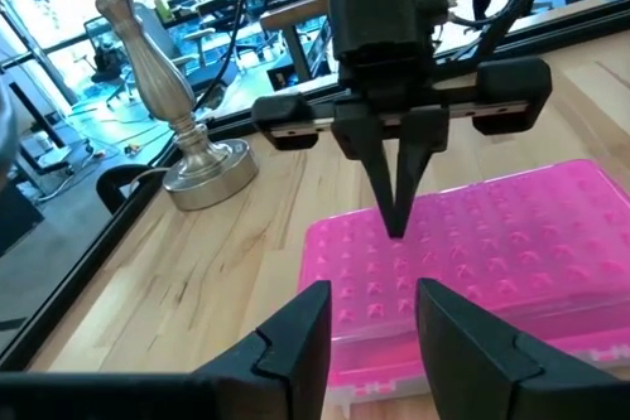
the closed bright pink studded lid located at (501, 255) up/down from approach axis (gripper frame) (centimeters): 3 down
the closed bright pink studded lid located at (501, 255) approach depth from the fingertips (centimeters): 11
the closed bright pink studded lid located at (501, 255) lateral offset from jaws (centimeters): 8 right
